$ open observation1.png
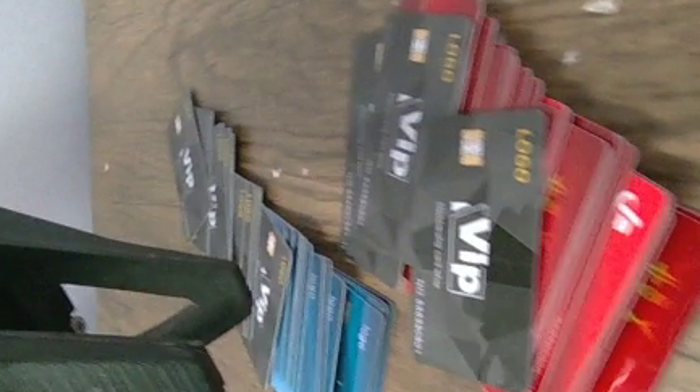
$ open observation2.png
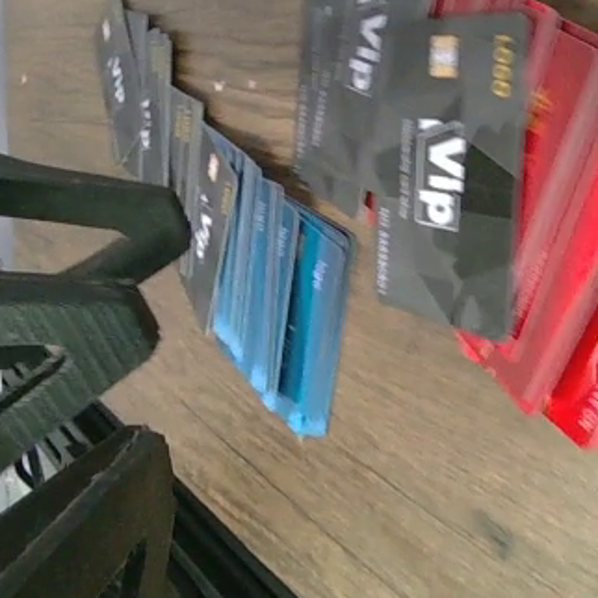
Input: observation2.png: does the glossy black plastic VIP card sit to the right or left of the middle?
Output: Right.
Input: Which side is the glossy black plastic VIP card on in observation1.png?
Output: Right.
